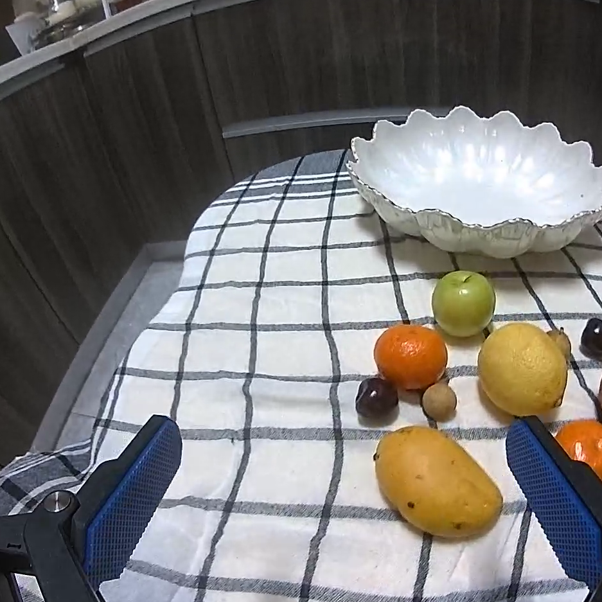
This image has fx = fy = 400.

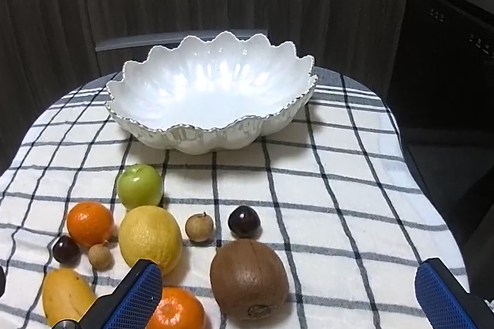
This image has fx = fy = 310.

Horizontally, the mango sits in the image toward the left.
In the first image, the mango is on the right.
